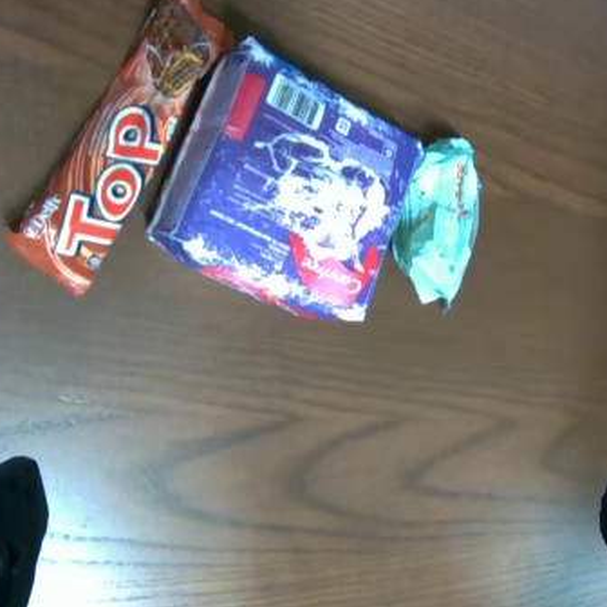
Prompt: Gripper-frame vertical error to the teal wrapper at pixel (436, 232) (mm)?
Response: down 66 millimetres

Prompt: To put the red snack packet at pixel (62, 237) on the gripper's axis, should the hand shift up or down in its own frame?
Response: down

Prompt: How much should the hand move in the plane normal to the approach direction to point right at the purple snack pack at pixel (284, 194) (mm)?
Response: left 21 millimetres, then down 24 millimetres

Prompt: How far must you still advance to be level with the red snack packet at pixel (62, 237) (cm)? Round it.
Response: 21 centimetres

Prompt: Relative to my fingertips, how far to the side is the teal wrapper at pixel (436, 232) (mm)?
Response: right 74 millimetres

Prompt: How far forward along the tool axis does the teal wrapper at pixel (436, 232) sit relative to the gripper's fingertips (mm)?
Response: 288 millimetres

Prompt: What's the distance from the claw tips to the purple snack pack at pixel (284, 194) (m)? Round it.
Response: 0.24 metres

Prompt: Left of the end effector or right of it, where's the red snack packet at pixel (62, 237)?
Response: left

